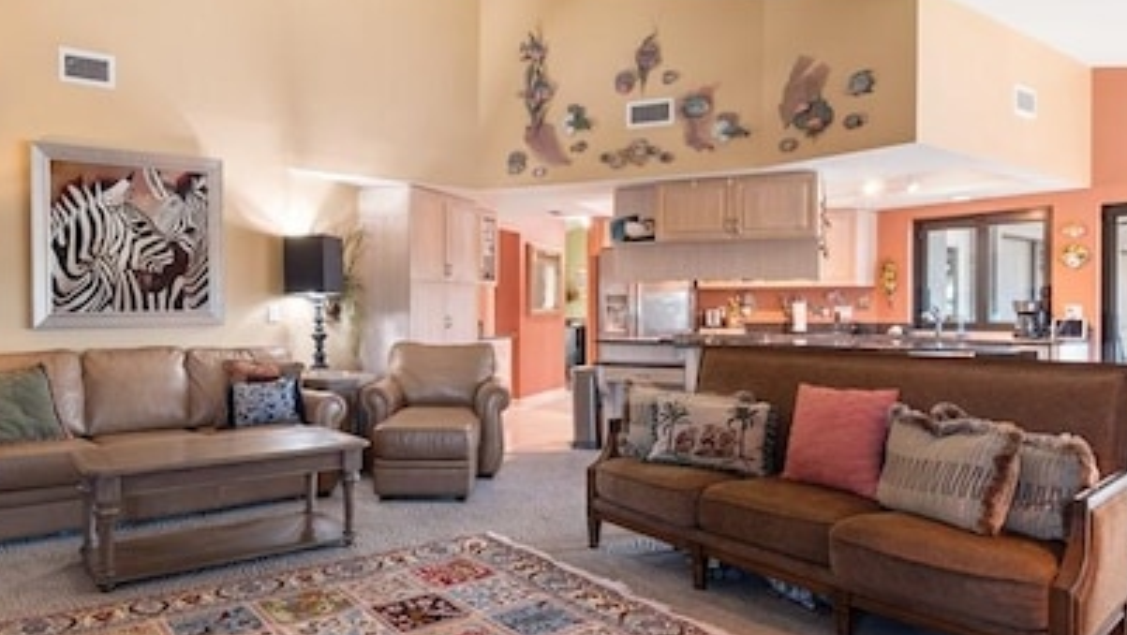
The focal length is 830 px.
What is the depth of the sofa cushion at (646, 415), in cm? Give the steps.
Edge pixels: (654, 382), (634, 457)
True size ≈ 37.2 cm
Apparent size = sqrt((654 - 634)^2 + (457 - 382)^2) = 78 px
Depth = focal length * true size / apparent size = 830 * 37.2 / 78 = 395.8 cm
